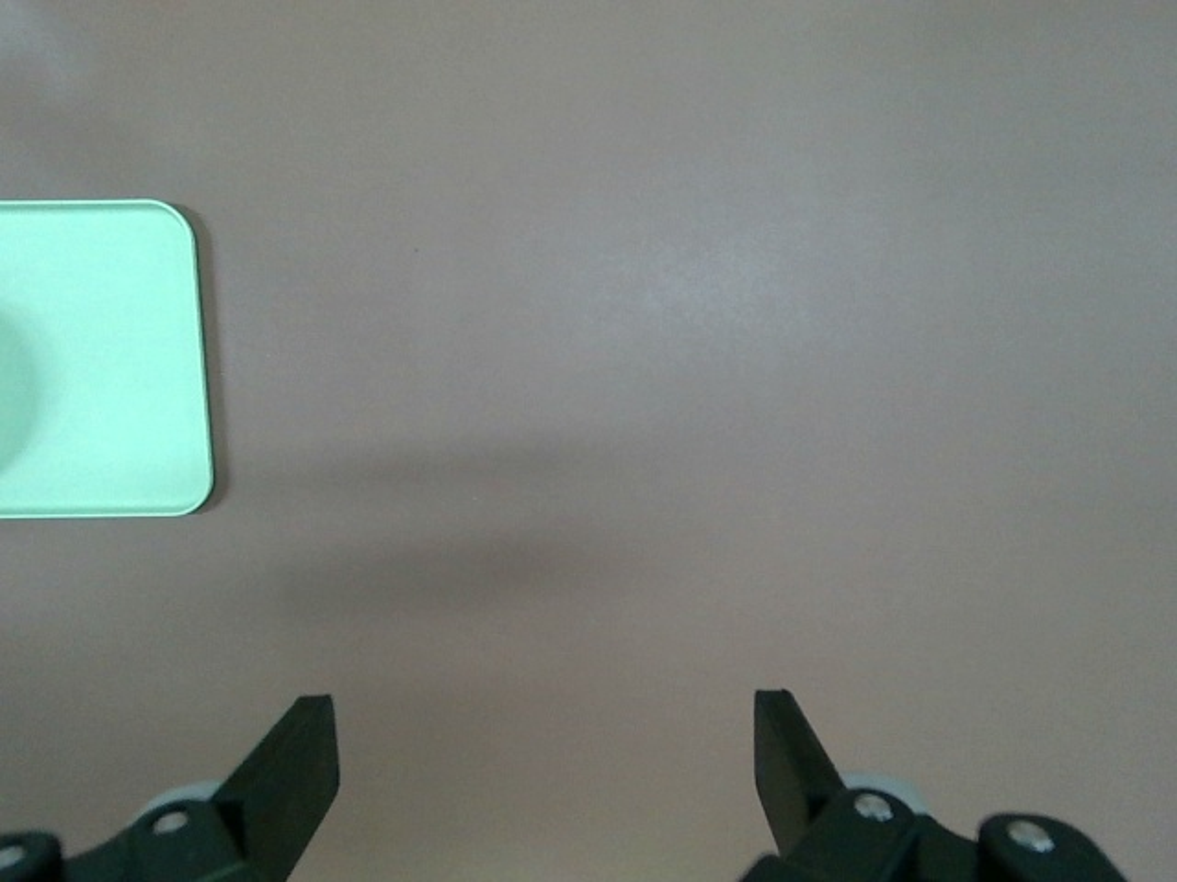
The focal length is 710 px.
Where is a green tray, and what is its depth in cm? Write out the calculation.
Location: (103, 399)
Edges: (106, 203), (106, 515)
Apparent size = 515 − 203 = 312 px
Physical size ≈ 26.6 cm
Distance = focal length × physical size ÷ apparent size = 710 × 26.6 ÷ 312 = 60.5 cm
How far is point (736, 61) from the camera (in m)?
0.573
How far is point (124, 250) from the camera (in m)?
0.590
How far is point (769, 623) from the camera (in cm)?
63.3
